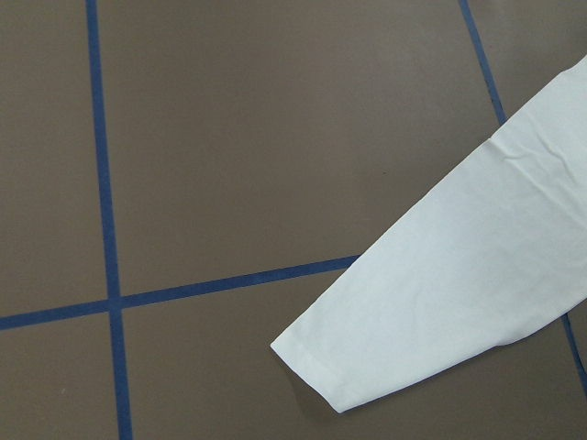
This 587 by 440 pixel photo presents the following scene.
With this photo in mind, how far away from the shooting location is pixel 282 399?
0.352 meters

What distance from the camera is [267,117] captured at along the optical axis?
0.414 m

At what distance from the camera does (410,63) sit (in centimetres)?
45.2

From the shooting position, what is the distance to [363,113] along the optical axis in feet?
1.408

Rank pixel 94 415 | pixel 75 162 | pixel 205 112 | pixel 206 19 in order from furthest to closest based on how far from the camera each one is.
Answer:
pixel 206 19 → pixel 205 112 → pixel 75 162 → pixel 94 415

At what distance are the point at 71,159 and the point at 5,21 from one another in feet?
0.522

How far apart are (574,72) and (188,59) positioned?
42.4 centimetres

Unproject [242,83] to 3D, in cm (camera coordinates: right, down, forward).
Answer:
(-5.0, -13.6, 41.9)

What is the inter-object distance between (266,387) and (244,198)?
164 mm

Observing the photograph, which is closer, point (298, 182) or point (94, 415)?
point (94, 415)

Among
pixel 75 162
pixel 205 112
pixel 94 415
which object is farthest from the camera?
pixel 205 112

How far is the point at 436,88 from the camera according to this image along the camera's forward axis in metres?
0.448

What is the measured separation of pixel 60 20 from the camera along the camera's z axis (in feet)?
1.349

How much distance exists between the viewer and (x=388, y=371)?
1.204 ft

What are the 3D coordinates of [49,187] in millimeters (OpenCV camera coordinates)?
(-212, -30, 369)

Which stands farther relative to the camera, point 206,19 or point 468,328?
point 206,19

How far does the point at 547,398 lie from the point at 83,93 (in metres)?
0.505

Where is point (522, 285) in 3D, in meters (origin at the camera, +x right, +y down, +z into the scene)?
(0.217, 0.060, 0.404)

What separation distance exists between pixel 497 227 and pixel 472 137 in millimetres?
96

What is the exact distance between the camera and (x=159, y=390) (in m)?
0.341

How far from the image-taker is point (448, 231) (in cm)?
40.8

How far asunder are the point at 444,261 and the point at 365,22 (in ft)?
0.873

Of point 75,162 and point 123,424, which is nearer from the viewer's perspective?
point 123,424
